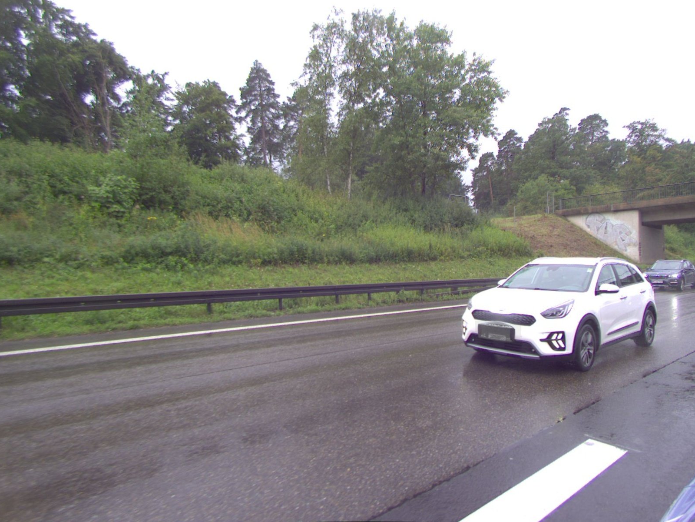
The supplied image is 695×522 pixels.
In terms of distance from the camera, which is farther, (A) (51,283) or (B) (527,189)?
(B) (527,189)

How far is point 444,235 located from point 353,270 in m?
7.34

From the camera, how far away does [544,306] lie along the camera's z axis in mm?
5828

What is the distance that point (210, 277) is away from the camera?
13.0m

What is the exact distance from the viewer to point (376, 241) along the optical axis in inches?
754

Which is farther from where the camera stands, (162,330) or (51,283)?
(51,283)

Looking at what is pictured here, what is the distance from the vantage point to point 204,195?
17.4 m

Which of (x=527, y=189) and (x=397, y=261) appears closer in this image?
(x=397, y=261)

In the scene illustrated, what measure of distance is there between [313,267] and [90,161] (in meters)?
9.58

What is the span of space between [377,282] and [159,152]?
9.51 m

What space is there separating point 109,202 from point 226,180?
5.75m

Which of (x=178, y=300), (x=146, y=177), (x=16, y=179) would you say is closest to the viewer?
(x=178, y=300)

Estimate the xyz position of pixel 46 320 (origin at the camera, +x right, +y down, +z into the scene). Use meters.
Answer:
(-6.22, 1.19, 9.25)

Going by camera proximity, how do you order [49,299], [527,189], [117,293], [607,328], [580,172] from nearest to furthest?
1. [607,328]
2. [49,299]
3. [117,293]
4. [527,189]
5. [580,172]

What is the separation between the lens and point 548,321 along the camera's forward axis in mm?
5681

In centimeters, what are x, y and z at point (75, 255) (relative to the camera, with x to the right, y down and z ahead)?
(-722, -13, 1183)

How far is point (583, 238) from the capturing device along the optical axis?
33372mm

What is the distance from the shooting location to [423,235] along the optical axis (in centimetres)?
2151

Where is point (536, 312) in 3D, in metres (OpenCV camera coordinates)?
(2.61, 0.68, 5.83)

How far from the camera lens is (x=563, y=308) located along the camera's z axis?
5773mm

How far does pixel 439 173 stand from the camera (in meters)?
26.8

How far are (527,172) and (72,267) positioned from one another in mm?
68776

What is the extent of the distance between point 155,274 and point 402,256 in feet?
34.4
